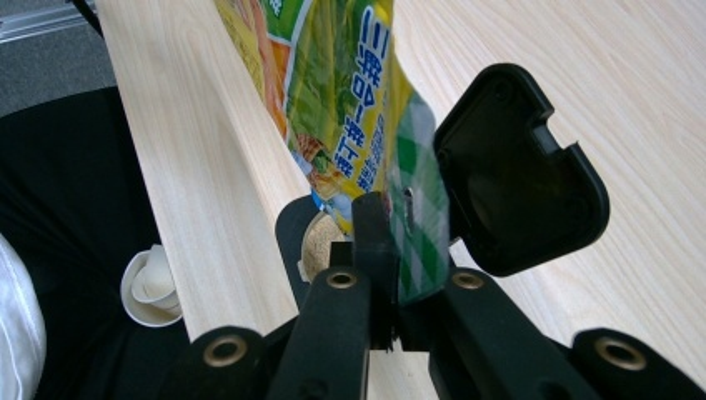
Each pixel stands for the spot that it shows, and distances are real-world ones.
Length of the straight line joining the spot at (568,290) and the spot at (100,72)? Round it. Reply in plain English.

The real-world distance between the spot at (568,290) and the spot at (100,72) is approximately 132 cm.

camera to the spot at (30,190) longer than camera to the spot at (100,72)? True or false?

False

Okay, the spot at (70,164) versus the spot at (568,290): which one's closer to the camera? Reply in plain English.

Comparing the spot at (70,164) with the spot at (568,290), the nearer to the camera is the spot at (568,290).

Quick one: depth of the spot at (190,222)? Round it. Reply in plain English.

The range from the camera to the spot at (190,222) is 27 cm.

The spot at (590,44) — depth? Round it. Reply in plain English.

The estimated depth of the spot at (590,44) from the camera is 35 cm.

Find the real distance, not the image one, between the spot at (70,164) and the spot at (92,45). Round it. Reply in plain English.

Between the spot at (70,164) and the spot at (92,45), the distance is 101 cm.

Find the real distance, not the image one, between the spot at (590,44) and the spot at (30,190). Round it. Reply in plain English.

Measured in 3D, the distance from the spot at (590,44) to the spot at (30,190) is 56 cm.

I want to know how far the spot at (92,45) is from the camera. Round it. Reply in plain English.

Measured from the camera, the spot at (92,45) is 112 cm away.

